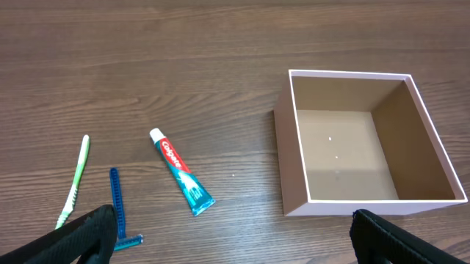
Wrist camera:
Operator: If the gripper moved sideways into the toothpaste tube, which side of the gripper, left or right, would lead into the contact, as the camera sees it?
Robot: left
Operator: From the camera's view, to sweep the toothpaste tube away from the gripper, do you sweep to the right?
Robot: no
